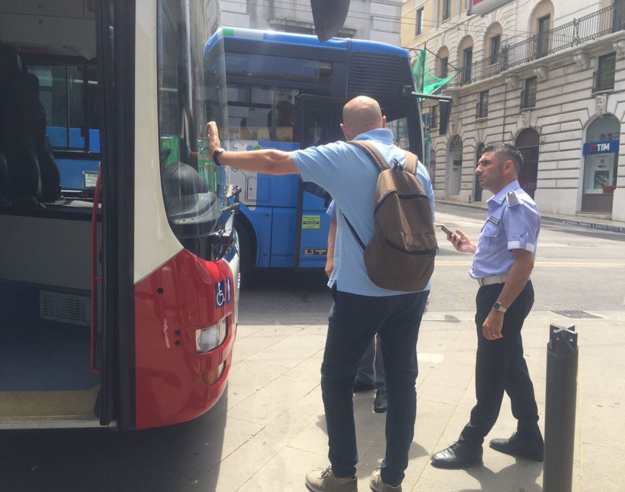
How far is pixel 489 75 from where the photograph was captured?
3228cm

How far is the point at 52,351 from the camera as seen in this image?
3.35 meters

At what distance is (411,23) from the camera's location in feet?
135

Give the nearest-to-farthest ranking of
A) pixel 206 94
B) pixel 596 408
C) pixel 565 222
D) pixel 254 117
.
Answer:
pixel 206 94 → pixel 596 408 → pixel 254 117 → pixel 565 222

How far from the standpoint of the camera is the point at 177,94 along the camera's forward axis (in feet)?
8.29

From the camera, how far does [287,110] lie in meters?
7.41

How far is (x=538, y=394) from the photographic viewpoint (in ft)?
13.9

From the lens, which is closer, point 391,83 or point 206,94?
point 206,94

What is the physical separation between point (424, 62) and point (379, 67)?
23.4 ft

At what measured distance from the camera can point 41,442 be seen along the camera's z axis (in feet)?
10.6

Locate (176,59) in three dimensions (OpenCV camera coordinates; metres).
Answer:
(-0.62, -0.85, 2.52)

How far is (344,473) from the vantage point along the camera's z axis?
2.67 meters

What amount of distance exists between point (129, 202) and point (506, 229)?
1869 mm

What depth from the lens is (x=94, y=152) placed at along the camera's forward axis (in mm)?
5887

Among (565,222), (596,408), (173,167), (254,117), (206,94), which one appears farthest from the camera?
(565,222)

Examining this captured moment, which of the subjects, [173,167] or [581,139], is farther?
[581,139]

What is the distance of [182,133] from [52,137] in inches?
162

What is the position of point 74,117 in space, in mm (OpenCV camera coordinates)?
(-2576, -1392, 5973)

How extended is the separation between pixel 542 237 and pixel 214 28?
50.2 ft

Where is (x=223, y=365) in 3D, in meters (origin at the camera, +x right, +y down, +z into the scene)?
(-0.45, 0.60, 2.77)

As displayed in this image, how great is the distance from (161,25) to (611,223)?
76.9ft

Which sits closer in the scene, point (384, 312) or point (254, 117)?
point (384, 312)

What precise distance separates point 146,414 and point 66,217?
6.54 feet
